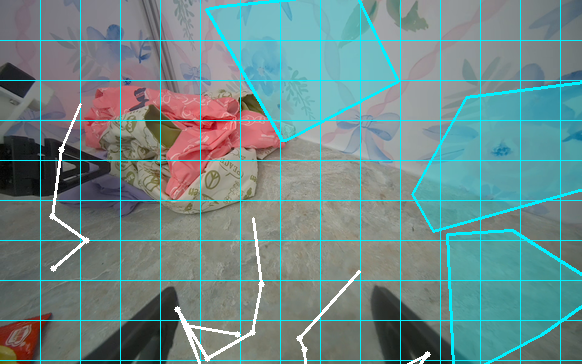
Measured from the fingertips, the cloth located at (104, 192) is 0.42m away.
